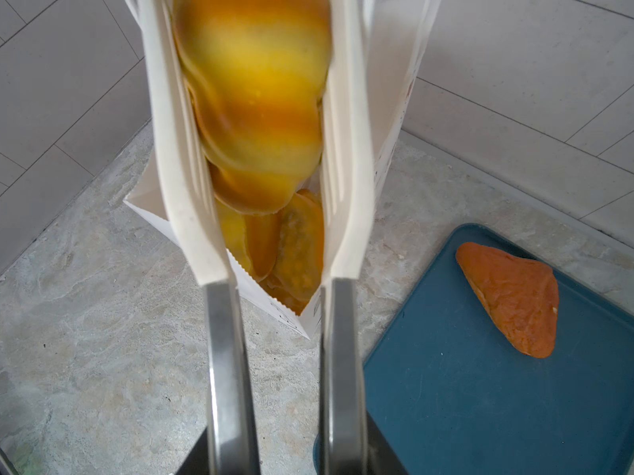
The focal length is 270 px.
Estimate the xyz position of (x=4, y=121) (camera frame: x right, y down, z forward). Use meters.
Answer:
(-0.466, -0.165, 0.356)

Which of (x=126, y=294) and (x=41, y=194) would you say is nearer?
(x=126, y=294)

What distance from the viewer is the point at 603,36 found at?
12.19 inches

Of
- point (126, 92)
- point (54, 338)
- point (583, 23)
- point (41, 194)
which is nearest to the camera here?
point (583, 23)

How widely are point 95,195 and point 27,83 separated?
0.545 feet

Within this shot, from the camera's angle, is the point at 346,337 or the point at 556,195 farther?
the point at 556,195

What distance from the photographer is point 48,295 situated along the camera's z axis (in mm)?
372

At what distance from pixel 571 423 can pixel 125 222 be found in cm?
66.4

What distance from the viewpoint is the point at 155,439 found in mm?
312

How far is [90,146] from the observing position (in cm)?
47.0

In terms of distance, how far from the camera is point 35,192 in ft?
1.385

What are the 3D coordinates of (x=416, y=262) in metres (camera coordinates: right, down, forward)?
(0.140, 0.036, 0.405)

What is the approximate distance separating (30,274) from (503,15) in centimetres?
72.8

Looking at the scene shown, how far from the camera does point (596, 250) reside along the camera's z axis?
41.8 cm

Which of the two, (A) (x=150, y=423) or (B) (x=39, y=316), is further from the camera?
(B) (x=39, y=316)

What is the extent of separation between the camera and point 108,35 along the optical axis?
0.429 metres

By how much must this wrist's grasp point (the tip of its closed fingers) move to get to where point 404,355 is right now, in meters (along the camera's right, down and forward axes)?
(0.125, 0.088, 0.265)

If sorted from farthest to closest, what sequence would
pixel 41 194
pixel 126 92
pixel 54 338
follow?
pixel 126 92, pixel 41 194, pixel 54 338

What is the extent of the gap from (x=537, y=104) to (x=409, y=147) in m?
0.153

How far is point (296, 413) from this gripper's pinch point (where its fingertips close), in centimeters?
28.7

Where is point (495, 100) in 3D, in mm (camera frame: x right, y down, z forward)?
(232, -168, 399)

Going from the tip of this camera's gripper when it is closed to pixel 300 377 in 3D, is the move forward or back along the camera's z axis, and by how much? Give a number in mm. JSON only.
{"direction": "forward", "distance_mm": 255}

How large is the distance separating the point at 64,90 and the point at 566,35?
0.669 meters

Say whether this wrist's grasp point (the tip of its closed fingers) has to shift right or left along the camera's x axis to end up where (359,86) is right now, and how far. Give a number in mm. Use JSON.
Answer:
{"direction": "right", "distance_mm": 24}

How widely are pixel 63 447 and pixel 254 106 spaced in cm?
49.5

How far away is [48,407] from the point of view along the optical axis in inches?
12.54

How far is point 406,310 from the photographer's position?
376 millimetres
